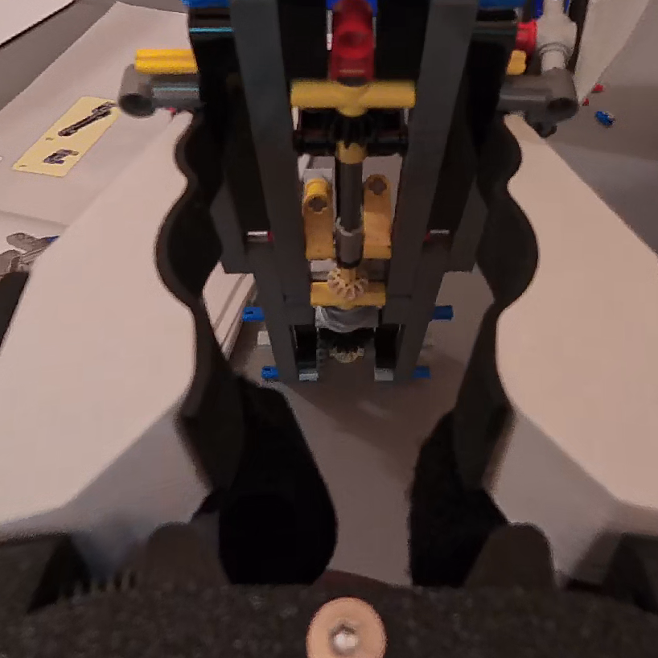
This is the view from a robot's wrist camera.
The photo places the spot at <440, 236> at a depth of 149 mm.
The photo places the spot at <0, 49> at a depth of 436 mm.
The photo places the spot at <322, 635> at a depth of 57 mm.
